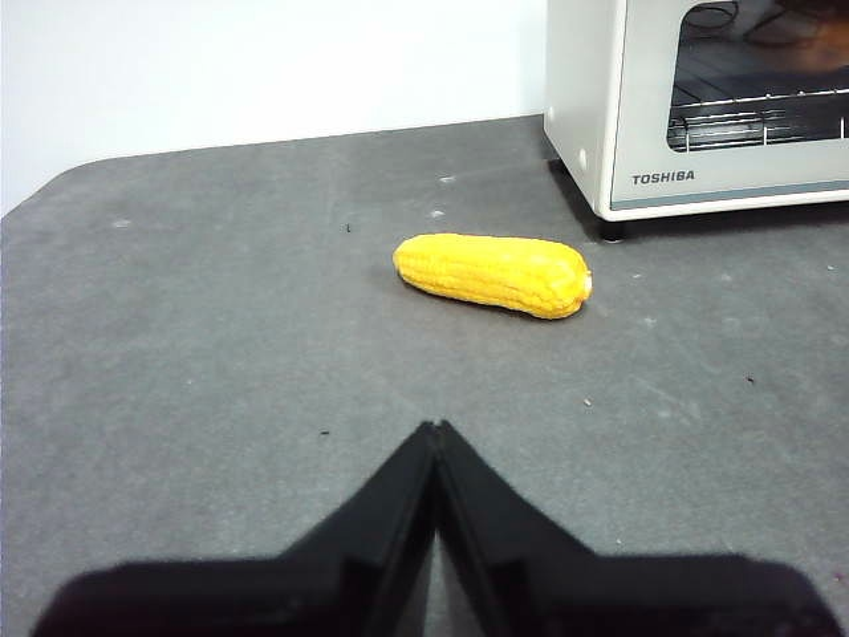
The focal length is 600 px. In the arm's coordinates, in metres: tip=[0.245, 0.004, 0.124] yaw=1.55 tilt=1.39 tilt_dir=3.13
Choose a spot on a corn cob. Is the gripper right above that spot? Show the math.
Corn cob: pixel (537, 278)
Going straight down, the gripper lands: below the image
Gap right in the image ≈ 0.055 m
Gap up in the image ≈ 0.216 m
Image right, in the arm's axes = (cos(yaw), sin(yaw)) = (cos(1.55), sin(1.55)) = (0.021, 1.000)
Image up, in the arm's axes = (-sin(yaw), cos(yaw)) = (-1.000, 0.021)
Move = gap right * image right + gap up * image up = 0.055 * (0.021, 1.000) + 0.216 * (-1.000, 0.021) = (-0.215, 0.060) m
New position = tip + move = (0.245, 0.004) + (-0.215, 0.060) = (0.030, 0.064) m
Length of the move = sqrt((-0.215)^2 + 0.060^2) = 0.223 m
Lined up (within 0.02 m)? 0.223 >= 0.02, so no
